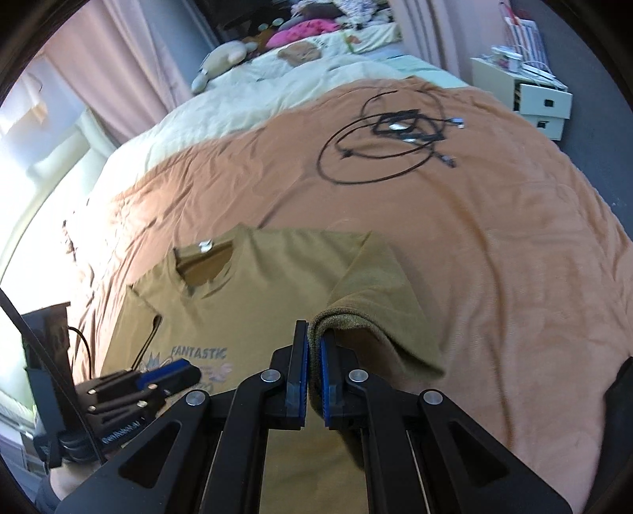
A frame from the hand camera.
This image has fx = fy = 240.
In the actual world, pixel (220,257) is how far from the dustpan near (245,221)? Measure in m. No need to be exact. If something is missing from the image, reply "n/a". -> n/a
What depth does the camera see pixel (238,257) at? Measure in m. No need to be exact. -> 0.37
